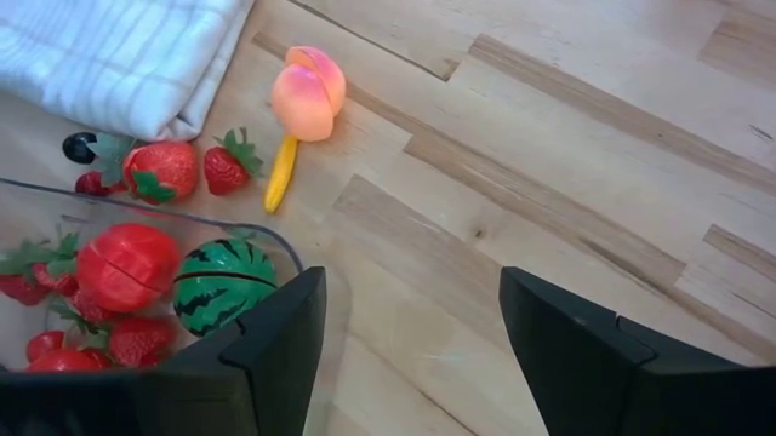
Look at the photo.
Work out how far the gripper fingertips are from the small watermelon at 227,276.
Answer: 149 mm
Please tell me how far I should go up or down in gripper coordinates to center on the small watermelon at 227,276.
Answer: down by 53 mm
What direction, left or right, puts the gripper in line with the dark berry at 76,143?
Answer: left
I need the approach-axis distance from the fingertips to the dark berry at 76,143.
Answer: 207 mm
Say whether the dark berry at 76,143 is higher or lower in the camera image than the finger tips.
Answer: higher
